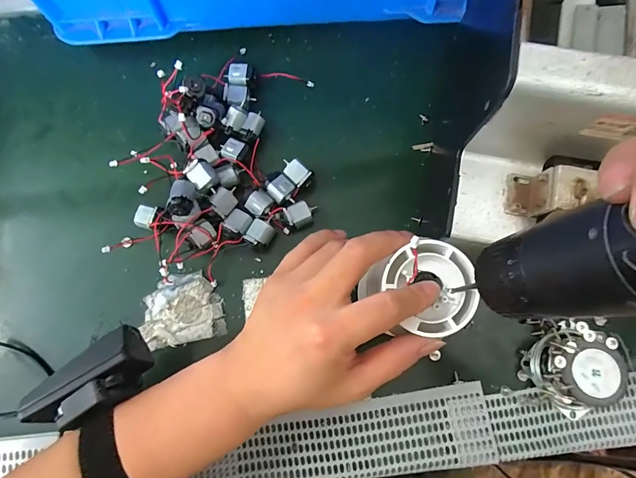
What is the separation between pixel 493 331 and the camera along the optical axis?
283mm

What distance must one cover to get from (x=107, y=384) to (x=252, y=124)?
0.208m

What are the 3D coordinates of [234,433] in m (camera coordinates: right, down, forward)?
(-0.047, 0.108, 0.205)

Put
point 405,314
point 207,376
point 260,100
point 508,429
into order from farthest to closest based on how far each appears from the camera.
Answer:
1. point 260,100
2. point 508,429
3. point 207,376
4. point 405,314

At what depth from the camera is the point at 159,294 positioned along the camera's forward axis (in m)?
0.287

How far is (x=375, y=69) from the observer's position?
1.068 feet

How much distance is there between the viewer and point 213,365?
217mm

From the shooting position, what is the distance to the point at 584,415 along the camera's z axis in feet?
0.872

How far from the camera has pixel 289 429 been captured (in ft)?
0.883

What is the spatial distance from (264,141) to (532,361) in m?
0.271

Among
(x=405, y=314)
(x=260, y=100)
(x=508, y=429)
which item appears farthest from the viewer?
(x=260, y=100)

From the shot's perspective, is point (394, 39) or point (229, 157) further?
point (394, 39)

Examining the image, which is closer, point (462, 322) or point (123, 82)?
point (462, 322)

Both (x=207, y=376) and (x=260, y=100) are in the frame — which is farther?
(x=260, y=100)

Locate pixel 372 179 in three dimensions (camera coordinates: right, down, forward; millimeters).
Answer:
(46, -50, 310)

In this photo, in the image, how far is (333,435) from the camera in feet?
0.880

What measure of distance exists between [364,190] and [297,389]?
174mm

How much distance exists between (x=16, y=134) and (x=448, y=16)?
14.72 inches

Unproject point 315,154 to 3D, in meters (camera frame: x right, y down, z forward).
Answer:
(-0.002, -0.072, 0.311)

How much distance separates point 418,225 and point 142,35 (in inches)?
10.83

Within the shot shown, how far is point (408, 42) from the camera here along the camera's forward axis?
32.1 cm

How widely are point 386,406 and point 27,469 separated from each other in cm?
22.5

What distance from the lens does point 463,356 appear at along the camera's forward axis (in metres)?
0.278
